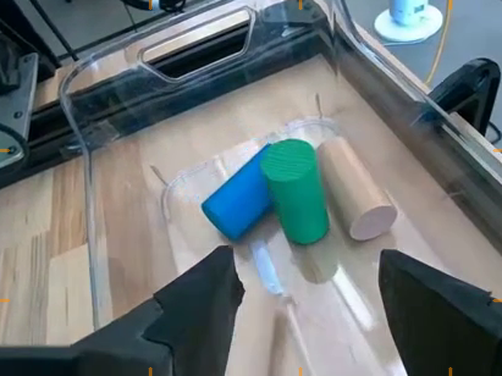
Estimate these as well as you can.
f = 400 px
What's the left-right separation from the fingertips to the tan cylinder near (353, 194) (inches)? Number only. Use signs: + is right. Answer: 1.3
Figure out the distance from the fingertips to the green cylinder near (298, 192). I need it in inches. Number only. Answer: 3.9
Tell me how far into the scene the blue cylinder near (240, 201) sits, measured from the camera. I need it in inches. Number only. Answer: 9.6
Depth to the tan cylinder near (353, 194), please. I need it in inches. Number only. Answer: 8.8
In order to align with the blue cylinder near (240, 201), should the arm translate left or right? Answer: left
